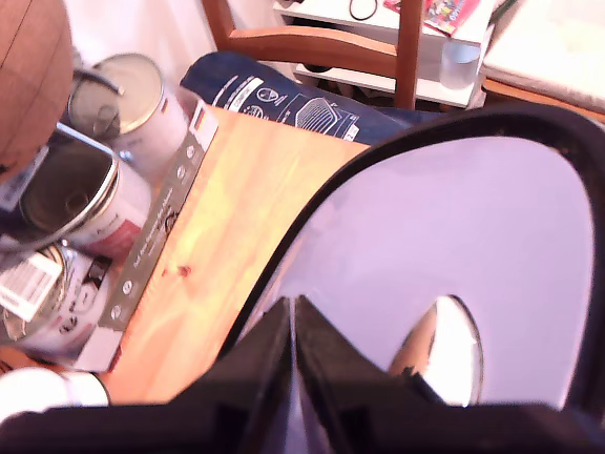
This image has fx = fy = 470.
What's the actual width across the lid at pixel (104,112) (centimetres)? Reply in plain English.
It's about 9.7 centimeters across.
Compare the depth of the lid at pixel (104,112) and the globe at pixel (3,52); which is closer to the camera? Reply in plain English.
I'd say the globe.
